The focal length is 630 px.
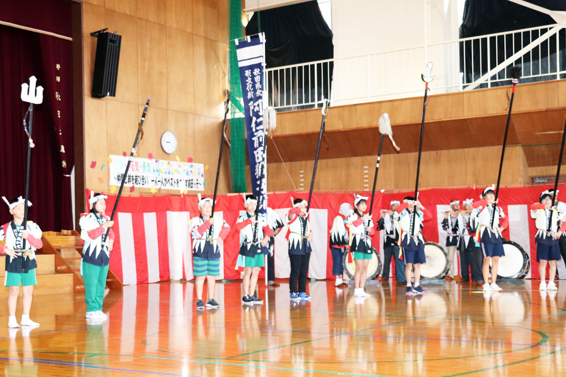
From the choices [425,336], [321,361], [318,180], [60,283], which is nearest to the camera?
[321,361]

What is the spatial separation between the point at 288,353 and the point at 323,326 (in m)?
1.49

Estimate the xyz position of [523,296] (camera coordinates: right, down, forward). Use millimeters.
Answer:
(3310, 1484, 8670)

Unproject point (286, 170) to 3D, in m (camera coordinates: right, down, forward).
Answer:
(0.09, -0.45, 15.94)

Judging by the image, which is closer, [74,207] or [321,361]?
[321,361]

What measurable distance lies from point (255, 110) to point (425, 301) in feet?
18.7

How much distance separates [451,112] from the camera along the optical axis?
1274 cm

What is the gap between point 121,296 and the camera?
10.1 m

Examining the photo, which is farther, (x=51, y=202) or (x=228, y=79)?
(x=228, y=79)

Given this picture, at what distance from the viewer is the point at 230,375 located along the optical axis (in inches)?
158

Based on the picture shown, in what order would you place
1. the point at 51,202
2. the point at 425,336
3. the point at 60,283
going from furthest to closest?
the point at 51,202, the point at 60,283, the point at 425,336

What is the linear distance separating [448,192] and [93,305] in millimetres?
7516

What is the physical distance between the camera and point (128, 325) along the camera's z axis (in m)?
6.54

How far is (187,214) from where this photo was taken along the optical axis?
1297 cm

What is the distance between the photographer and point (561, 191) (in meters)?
11.5

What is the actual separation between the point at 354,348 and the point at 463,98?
891 cm

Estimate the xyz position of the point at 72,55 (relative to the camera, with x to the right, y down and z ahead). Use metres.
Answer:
(-4.23, -2.69, 12.72)

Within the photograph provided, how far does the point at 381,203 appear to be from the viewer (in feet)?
41.5

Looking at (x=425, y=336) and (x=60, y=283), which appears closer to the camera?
(x=425, y=336)

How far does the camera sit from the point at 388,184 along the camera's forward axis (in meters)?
14.8

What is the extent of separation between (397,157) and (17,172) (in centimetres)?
818

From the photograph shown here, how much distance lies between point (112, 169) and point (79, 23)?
2.98 metres

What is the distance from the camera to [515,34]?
13804 mm
